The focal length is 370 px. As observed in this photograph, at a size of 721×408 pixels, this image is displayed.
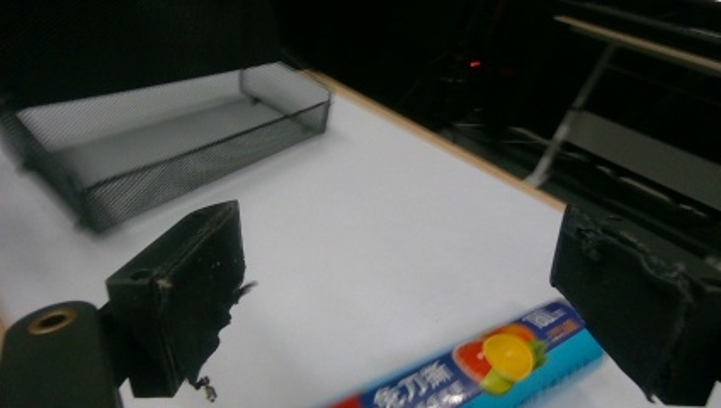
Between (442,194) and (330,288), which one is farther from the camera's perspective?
(442,194)

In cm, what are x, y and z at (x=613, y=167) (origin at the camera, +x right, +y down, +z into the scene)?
(146.5, -20.9, 212.5)

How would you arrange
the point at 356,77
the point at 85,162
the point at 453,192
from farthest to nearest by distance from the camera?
the point at 356,77, the point at 453,192, the point at 85,162

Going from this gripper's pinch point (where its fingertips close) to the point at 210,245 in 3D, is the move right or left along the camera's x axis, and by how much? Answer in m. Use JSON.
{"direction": "left", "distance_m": 0.038}

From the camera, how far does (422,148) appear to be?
55.3 centimetres

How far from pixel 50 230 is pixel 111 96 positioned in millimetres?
257

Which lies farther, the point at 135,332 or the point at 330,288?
the point at 330,288

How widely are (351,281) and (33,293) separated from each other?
0.244 metres

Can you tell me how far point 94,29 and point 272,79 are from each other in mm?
209

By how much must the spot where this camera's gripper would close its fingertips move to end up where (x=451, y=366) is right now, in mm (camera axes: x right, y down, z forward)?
(48, 94, 115)

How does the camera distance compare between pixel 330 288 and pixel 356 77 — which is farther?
pixel 356 77

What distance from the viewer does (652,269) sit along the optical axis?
0.065 metres

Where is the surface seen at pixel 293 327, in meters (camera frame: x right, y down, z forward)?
(-0.053, 0.098, 0.293)

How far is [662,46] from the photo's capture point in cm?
102.1

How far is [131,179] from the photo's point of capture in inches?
12.31

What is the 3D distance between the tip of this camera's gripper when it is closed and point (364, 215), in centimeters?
30.1

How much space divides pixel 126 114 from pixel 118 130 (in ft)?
0.129

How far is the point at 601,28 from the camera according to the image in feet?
3.597

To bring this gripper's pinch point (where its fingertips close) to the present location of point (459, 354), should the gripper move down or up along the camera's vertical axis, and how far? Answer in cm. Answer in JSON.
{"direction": "down", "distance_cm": 9.1}

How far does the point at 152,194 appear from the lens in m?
0.344

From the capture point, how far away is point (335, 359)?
0.915 ft

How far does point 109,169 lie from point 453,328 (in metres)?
0.382

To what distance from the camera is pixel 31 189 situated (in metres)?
0.349

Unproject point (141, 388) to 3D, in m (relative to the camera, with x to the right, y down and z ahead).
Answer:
(-0.039, 0.033, 0.065)

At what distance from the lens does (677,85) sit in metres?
1.637

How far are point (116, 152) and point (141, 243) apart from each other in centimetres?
15.1

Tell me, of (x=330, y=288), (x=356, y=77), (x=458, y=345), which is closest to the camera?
(x=458, y=345)
